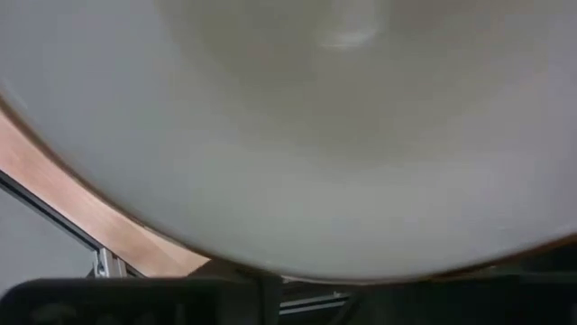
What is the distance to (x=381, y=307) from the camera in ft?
0.246

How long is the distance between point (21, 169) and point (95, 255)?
104 mm

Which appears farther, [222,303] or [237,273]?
[237,273]

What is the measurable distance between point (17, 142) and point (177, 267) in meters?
0.162

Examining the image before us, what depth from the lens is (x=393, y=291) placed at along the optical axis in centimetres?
6.8

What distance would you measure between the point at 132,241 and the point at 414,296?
0.884 feet

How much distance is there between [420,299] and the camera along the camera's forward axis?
0.185 ft

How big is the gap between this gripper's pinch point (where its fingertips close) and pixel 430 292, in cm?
5.8

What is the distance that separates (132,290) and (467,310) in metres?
0.047

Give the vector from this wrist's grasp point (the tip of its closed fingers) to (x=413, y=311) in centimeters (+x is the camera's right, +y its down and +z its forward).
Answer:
(1.5, 1.2, -5.0)

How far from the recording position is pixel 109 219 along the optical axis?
0.819ft

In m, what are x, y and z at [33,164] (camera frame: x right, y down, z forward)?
(-0.193, 0.001, 0.218)

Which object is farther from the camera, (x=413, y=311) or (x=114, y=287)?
(x=413, y=311)

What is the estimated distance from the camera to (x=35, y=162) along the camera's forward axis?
21.7 cm

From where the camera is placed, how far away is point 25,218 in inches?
10.39

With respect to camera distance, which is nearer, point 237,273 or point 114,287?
point 114,287

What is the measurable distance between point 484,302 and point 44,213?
32.8 cm

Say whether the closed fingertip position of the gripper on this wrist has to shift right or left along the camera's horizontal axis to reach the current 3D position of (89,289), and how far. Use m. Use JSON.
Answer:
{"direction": "left", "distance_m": 0.035}

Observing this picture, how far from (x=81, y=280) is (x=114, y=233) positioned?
0.871 ft

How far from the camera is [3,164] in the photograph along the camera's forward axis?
0.223 m

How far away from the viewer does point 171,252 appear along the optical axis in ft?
0.877

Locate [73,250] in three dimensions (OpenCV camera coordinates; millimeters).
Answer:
(-214, 86, 287)

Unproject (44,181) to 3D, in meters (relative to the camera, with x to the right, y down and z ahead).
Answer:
(-0.194, 0.013, 0.229)

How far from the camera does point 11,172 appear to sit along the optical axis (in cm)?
22.8
